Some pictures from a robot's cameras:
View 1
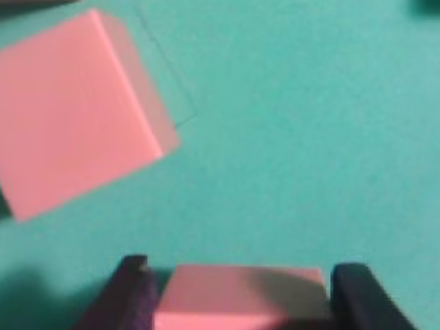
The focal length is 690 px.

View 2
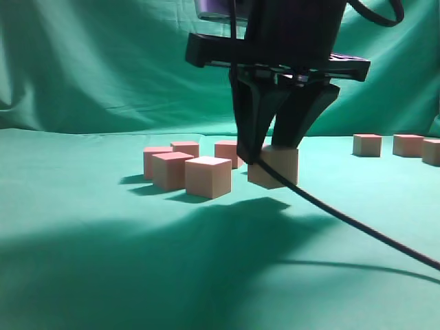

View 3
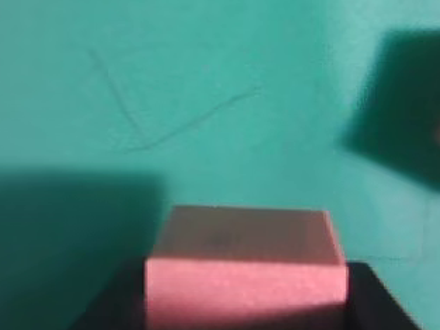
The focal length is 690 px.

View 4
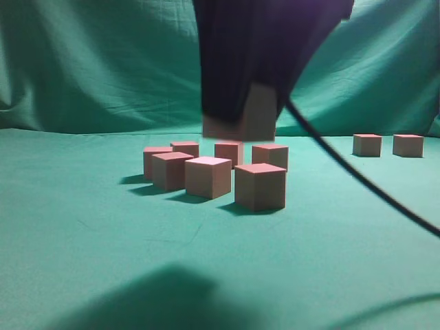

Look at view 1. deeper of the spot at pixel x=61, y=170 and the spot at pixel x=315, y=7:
the spot at pixel x=315, y=7
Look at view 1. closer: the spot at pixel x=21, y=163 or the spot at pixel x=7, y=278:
the spot at pixel x=21, y=163
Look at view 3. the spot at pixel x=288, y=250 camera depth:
4.3 inches
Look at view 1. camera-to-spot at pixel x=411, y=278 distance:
6.2 inches
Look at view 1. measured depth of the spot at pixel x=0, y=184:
5.1 inches
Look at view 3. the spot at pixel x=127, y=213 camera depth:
7.0 inches
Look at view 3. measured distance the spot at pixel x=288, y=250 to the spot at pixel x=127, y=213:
3.0 inches
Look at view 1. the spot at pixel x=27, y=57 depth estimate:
5.0 inches
